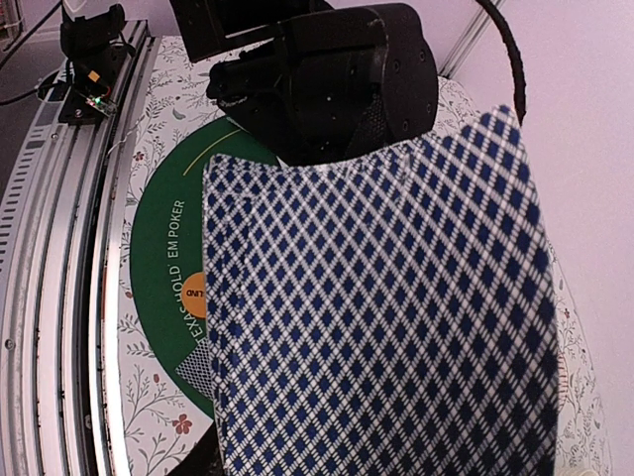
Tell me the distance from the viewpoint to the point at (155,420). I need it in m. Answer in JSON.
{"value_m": 0.250}
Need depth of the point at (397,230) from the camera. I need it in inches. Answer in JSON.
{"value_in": 2.4}
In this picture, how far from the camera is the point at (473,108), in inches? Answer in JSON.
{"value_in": 27.7}
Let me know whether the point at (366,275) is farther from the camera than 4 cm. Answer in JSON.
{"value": true}
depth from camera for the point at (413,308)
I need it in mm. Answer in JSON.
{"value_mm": 55}
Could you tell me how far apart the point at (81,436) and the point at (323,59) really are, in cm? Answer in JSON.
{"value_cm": 35.3}
